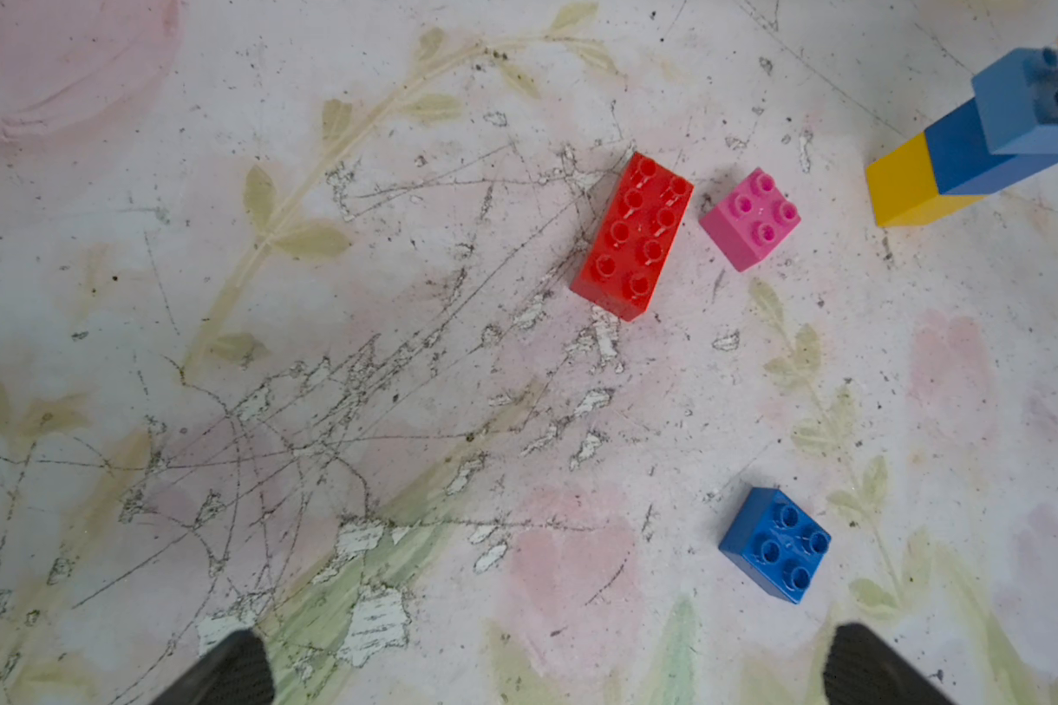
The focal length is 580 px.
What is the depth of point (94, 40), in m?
0.24
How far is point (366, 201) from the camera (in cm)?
24.9
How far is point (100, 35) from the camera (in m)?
0.24
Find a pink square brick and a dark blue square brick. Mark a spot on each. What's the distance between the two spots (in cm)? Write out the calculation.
Pink square brick: pixel (747, 225), depth ≈ 26.9 cm
Dark blue square brick: pixel (777, 543), depth ≈ 23.6 cm
Gap across the image ≈ 12.6 cm
Depth gap = 26.9 - 23.6 = 3.3 cm
Straight-line distance = √(gap across the image² + depth gap²) = √(12.6² + 3.3²) = 13.0 cm
